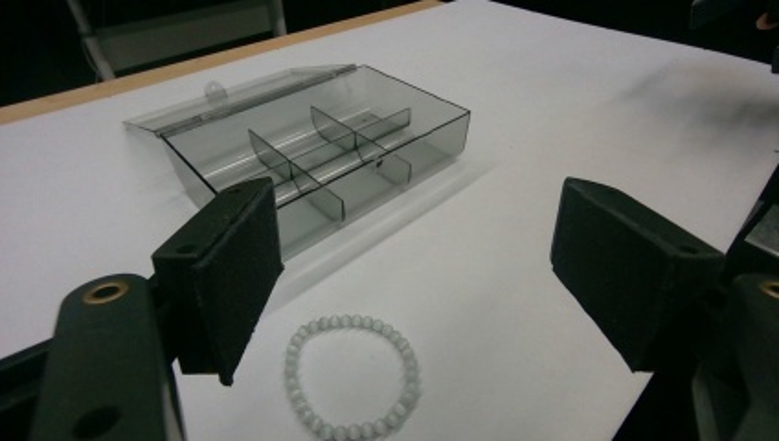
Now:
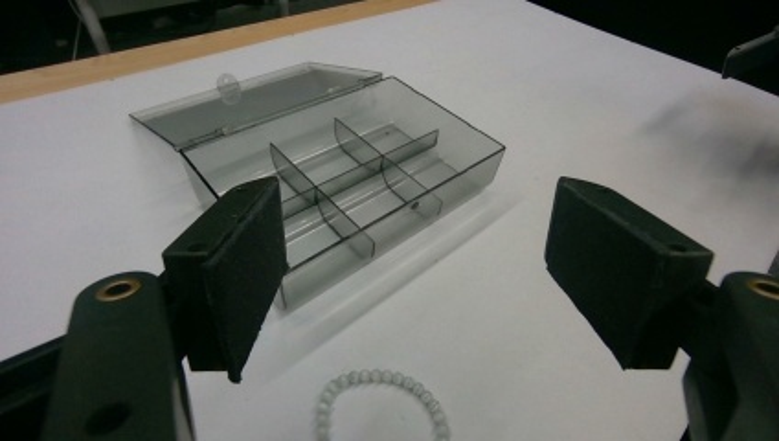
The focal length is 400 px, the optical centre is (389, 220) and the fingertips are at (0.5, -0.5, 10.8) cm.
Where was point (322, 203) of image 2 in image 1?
[298, 177]
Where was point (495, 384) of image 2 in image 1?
[465, 323]
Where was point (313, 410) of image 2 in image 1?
[283, 353]
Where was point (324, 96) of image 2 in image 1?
[298, 85]
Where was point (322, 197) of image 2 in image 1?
[298, 172]
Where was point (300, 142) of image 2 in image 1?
[282, 133]
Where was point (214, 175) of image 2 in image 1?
[200, 164]
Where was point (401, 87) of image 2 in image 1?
[373, 73]
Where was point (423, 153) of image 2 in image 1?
[398, 132]
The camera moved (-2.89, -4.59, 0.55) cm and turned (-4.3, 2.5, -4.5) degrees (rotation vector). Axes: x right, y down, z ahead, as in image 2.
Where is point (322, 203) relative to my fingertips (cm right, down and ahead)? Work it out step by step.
Same point in image 1: (298, 177)
Lens distortion: small
With the camera's turn undone = (298, 177) rotated by (4.3, -2.5, 4.5) degrees = (283, 138)
Shift in y = 138 - 203 = -65 px
Pixels from centre = 138 - 220 = -82 px
Depth = (focal length * move down - pixels from centre * move ahead) / shift = (400 * (-4.59) - (-82) * 0.55) / (-65) = (-1836 - (-45.1)) / (-65) = -1790.9 / (-65) = 27.6 cm
Right of the camera = (x - centre x) * depth / focal length = (322 - 389) * 27.6 / 400 = -4.6 cm
Down from the camera = (y - centre y) * depth / focal length = (203 - 220) * 27.6 / 400 = -1.2 cm
Offset = (right, down, depth) - fingertips = (-4.6, -1.2, 27.6) - (0.5, -0.5, 10.8) = (-5.1, -0.7, 16.8) cm
Between the fingers? no
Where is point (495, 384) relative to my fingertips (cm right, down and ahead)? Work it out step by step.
Same point in image 1: (465, 323)
Lens distortion: small
With the camera's turn undone = (465, 323) rotated by (4.3, -2.5, 4.5) degrees = (439, 296)
Shift in y = 296 - 384 = -88 px
Pixels from centre = 296 - 220 = 76 px
Depth = (focal length * move down - pixels from centre * move ahead) / shift = (400 * (-4.59) - 76 * 0.55) / (-88) = (-1836 - 41.8) / (-88) = -1877.8 / (-88) = 21.3 cm
Right of the camera = (x - centre x) * depth / focal length = (495 - 389) * 21.3 / 400 = 5.6 cm
Down from the camera = (y - centre y) * depth / focal length = (384 - 220) * 21.3 / 400 = 8.7 cm
Offset = (right, down, depth) - fingertips = (5.6, 8.7, 21.3) - (0.5, -0.5, 10.8) = (5.1, 9.2, 10.5) cm
Between the fingers? no
